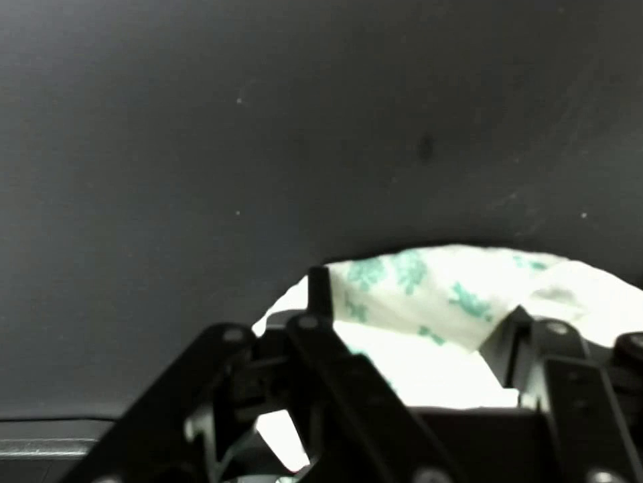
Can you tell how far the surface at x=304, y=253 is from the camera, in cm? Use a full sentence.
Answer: Looking through the camera, the surface at x=304, y=253 is about 17.1 centimetres away.
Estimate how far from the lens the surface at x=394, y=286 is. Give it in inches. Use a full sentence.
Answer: The distance from the camera to the surface at x=394, y=286 is 6.4 inches.
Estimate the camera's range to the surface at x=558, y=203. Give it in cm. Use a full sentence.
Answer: Along the camera's viewing axis, the surface at x=558, y=203 is 14.8 centimetres out.
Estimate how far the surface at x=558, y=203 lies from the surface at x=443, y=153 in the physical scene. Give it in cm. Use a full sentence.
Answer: The vector from the surface at x=443, y=153 to the surface at x=558, y=203 has a length of 3.9 centimetres.
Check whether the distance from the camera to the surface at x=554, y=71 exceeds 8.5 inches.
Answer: no
